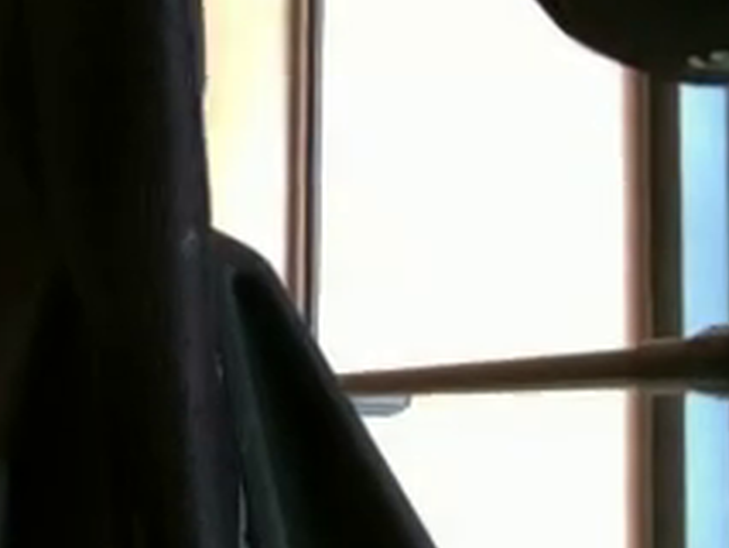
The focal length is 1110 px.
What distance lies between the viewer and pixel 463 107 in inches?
53.53

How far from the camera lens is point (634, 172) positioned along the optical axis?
1.434 metres

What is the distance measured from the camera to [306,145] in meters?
1.289

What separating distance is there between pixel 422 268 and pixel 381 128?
6.59 inches

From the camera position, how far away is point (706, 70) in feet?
2.322

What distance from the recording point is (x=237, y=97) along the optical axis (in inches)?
49.86

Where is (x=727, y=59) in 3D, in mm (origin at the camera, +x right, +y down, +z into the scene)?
(193, -118, 690)

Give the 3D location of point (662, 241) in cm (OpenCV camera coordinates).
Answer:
(32.9, -3.6, 141.6)

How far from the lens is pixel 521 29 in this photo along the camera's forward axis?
4.589ft

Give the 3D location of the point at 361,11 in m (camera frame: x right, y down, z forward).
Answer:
(-0.012, -0.300, 1.322)

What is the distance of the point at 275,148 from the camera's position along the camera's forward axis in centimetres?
127.6

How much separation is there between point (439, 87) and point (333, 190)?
0.178 m

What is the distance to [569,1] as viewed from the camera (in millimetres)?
731

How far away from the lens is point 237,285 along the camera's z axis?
0.354ft
